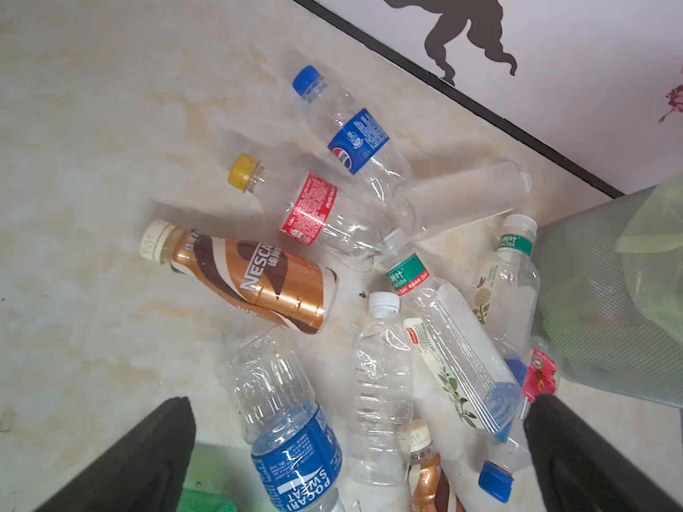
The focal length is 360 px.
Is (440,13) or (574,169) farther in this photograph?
(574,169)

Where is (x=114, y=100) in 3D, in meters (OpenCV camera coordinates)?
(-0.211, -0.136, 0.328)

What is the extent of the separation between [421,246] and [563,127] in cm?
33.8

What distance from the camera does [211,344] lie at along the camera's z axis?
0.33 metres

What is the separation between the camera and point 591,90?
47.0cm

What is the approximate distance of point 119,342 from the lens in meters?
0.31

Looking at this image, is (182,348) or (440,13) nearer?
(182,348)

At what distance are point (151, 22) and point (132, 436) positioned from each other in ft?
1.31

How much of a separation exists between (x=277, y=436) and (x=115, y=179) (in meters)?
0.25

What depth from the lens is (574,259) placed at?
1.351 ft

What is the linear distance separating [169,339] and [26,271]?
11.6 cm

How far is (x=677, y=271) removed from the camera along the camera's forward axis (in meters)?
0.29

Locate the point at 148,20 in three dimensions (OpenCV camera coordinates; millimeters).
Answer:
(-196, -224, 347)

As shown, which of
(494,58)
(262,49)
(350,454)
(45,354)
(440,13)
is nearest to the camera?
(45,354)

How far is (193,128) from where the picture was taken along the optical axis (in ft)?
1.15

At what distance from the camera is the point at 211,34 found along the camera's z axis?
36.9cm

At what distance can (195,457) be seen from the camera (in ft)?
1.05

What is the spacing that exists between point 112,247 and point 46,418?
123 millimetres

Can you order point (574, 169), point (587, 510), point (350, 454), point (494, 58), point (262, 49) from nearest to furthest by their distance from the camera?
point (587, 510), point (350, 454), point (262, 49), point (494, 58), point (574, 169)

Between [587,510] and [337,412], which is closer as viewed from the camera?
[587,510]

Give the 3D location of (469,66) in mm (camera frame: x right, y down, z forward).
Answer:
(186, -257, 479)

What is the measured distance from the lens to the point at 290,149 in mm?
384

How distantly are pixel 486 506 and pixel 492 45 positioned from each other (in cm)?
52.5
